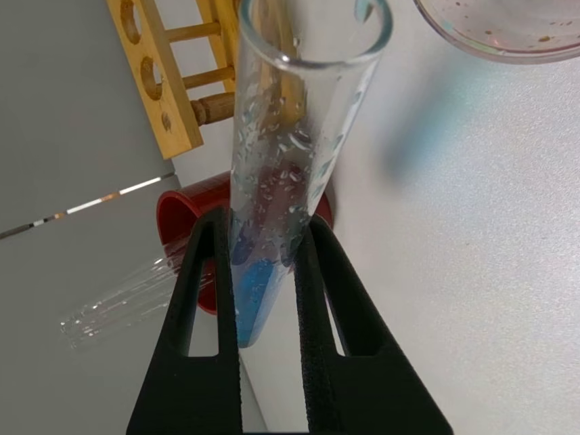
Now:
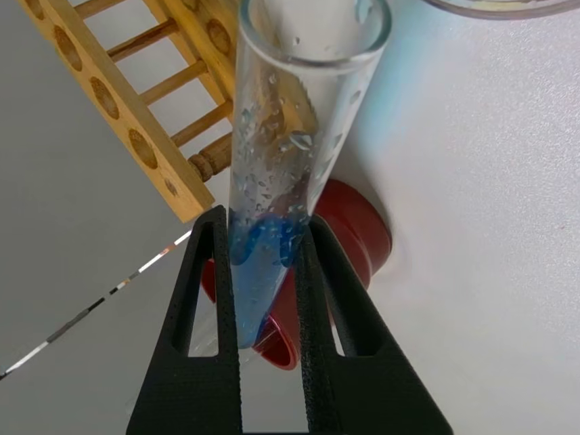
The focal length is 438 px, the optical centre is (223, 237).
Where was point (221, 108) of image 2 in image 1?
[224, 71]
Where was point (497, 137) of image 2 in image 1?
[443, 160]
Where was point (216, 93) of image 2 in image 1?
[222, 58]
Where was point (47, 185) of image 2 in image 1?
[20, 93]
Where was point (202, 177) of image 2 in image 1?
[197, 121]
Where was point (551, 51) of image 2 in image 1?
[500, 102]
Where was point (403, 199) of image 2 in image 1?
[353, 195]
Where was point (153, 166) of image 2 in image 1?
[155, 98]
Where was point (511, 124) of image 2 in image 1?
[456, 151]
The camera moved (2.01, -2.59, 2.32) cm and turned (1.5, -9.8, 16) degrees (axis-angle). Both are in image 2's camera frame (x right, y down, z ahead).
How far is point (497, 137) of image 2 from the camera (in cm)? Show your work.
In image 1: (443, 160)
Lens distortion: small
Corrected for the turn = (443, 160) rotated by (-1.5, 9.8, -16) degrees = (511, 90)
Shift in y = 90 - 137 = -47 px
Pixels from centre = 90 - 237 = -147 px
Depth = (focal length * move down - pixels from centre * move ahead) / shift = (438 * (-2.59) - (-147) * 2.32) / (-47) = (-1134.42 - (-341.04)) / (-47) = -793.38 / (-47) = 16.9 cm
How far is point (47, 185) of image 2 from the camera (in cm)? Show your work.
In image 1: (20, 93)
Lens distortion: small
Corrected for the turn = (20, 93) rotated by (-1.5, 9.8, -16) degrees = (78, 161)
Shift in x = 78 - 47 = 31 px
Pixels from centre = 78 - 223 = -145 px
Depth = (focal length * move right - pixels from centre * move ahead) / shift = (438 * 2.01 - (-145) * 2.32) / 31 = (880.38 - (-336.4)) / 31 = 1216.78 / 31 = 39.3 cm
